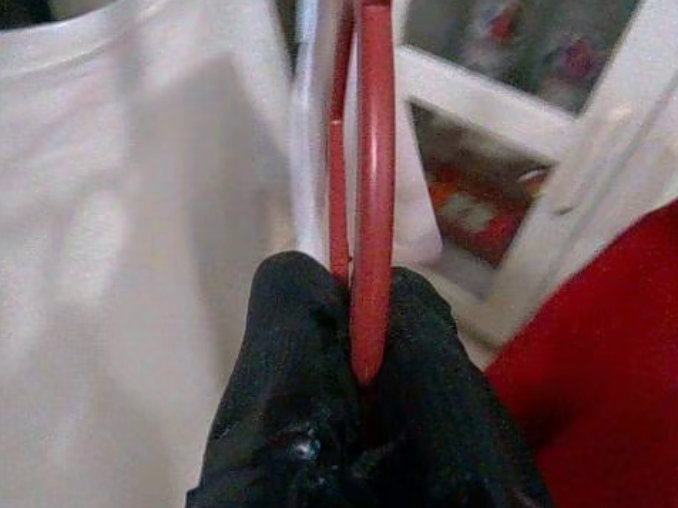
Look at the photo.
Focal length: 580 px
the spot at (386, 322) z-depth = 0.071m
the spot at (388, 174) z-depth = 0.068m
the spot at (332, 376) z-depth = 0.065m
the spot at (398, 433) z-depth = 0.063m
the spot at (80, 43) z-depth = 0.210m
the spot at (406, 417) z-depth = 0.063m
